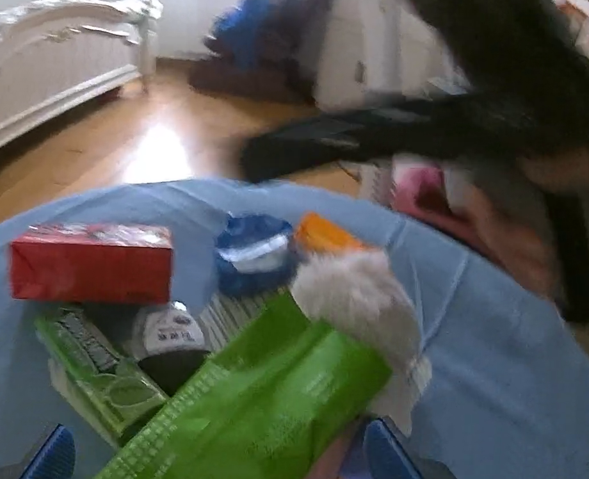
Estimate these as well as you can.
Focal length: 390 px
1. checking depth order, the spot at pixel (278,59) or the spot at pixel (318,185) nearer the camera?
The spot at pixel (318,185)
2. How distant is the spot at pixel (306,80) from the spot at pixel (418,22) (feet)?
3 feet
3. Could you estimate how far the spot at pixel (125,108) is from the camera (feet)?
7 feet
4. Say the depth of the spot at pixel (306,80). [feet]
9 feet
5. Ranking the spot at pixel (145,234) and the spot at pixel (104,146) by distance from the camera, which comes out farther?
The spot at pixel (104,146)
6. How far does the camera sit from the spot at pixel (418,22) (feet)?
6 feet
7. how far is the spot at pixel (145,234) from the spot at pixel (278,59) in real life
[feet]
9 feet
